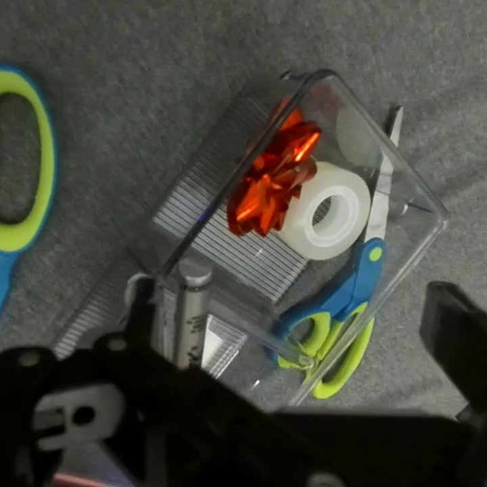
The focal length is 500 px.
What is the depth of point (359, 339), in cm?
35.3
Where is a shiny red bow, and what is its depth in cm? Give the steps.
Pixel: (285, 168)
Endpoints: (239, 235), (315, 124)
Size in pixels = √((315 − 239)² + (235 − 124)²) = 135 px
Physical size ≈ 6.8 cm
Depth = focal length × physical size / size in pixels = 500 × 6.8 / 135 = 25.2 cm
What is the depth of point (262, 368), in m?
0.34
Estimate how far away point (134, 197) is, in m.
0.25
